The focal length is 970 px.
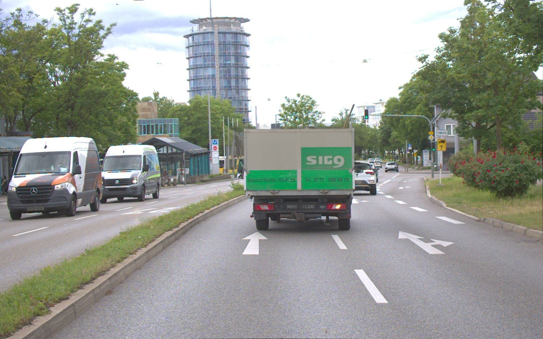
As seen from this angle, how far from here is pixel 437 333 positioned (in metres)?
8.41

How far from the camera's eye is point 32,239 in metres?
20.1

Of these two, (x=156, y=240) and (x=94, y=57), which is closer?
(x=156, y=240)

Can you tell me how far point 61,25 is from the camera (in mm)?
77413

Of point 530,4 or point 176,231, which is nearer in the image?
point 176,231

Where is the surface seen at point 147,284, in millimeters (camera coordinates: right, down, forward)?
(-1471, 1422, 11682)

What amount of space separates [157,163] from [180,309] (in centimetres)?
3431

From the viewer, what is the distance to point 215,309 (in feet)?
32.1

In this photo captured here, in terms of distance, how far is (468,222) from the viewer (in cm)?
2284

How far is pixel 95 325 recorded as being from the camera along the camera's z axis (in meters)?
8.86

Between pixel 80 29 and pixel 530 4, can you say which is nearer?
pixel 530 4

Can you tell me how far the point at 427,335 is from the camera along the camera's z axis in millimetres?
8358

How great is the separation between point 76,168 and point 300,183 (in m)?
14.2

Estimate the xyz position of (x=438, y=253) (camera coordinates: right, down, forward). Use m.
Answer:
(2.68, 1.39, 15.38)

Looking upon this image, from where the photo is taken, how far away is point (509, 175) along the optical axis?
30078mm

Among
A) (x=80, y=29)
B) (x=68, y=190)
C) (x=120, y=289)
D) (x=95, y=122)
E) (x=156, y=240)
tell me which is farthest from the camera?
(x=95, y=122)

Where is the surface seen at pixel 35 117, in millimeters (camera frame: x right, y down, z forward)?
(-19295, -3937, 79781)

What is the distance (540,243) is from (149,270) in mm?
7455

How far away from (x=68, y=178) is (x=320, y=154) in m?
13.7

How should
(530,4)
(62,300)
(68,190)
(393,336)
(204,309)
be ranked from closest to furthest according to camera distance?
(393,336), (62,300), (204,309), (530,4), (68,190)

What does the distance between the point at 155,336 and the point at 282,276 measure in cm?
433

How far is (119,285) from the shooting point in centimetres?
1116

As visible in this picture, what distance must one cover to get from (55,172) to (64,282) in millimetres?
20961
